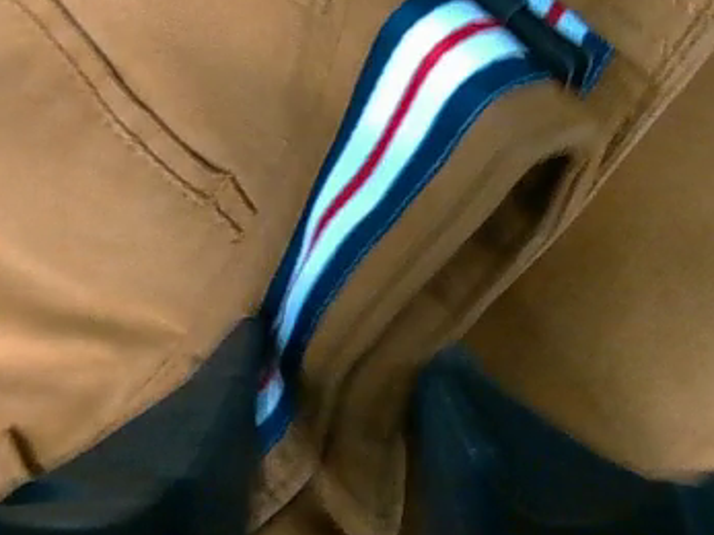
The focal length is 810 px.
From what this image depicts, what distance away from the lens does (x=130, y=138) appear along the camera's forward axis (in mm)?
171

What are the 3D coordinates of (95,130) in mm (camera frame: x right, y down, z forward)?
(-57, -30, 174)

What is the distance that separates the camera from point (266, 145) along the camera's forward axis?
6.18 inches

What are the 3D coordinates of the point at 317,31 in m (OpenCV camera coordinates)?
(-0.007, -0.043, 0.145)

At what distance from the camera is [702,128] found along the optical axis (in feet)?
0.45

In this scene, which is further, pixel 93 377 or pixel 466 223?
pixel 93 377

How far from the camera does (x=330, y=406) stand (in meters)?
0.13

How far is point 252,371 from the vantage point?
0.401ft

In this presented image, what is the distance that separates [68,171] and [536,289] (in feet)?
0.34

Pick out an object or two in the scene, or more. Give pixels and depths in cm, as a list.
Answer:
- striped ribbon (377,157): 12.2 cm

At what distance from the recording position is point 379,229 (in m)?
0.12

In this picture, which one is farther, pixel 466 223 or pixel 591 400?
pixel 591 400

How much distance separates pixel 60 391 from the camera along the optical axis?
182 mm

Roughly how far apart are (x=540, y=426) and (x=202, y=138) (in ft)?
0.33

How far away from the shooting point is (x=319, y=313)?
0.12 meters

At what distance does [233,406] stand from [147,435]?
0.02 metres

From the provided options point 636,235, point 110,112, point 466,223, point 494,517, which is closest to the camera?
point 494,517

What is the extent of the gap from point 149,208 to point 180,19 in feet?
0.13
